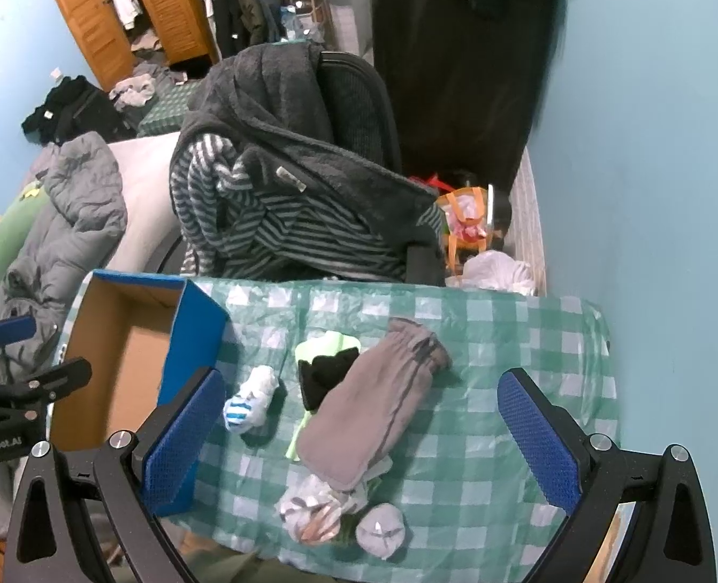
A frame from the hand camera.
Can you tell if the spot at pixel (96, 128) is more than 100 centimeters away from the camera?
yes
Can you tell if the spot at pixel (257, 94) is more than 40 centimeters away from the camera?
yes
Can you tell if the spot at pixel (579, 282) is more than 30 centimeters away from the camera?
yes
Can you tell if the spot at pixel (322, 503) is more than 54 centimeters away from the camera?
no
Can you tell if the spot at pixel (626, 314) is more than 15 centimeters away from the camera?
yes
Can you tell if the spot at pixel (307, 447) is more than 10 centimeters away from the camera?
yes
